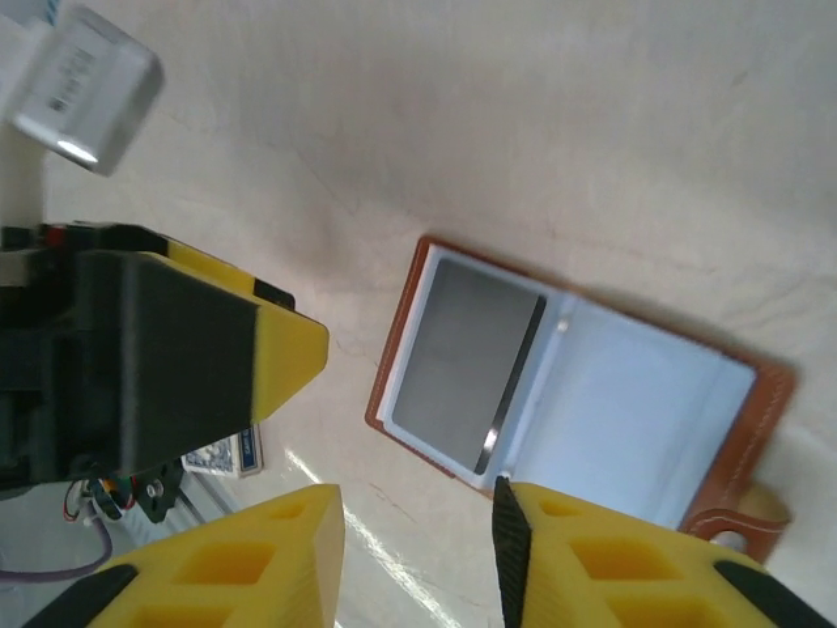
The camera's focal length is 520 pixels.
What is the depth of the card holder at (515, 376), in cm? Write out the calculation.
Actual span ≈ 15.7 cm
Opposite edges: (389, 339), (753, 466)
Span in pixels = √((753 − 389)² + (466 − 339)²) = 386 px
Distance from the camera = focal length × actual span / span in pixels = 520 × 15.7 / 386 = 21.2 cm
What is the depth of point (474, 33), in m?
0.23
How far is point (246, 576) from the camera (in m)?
0.07
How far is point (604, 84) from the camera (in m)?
0.20
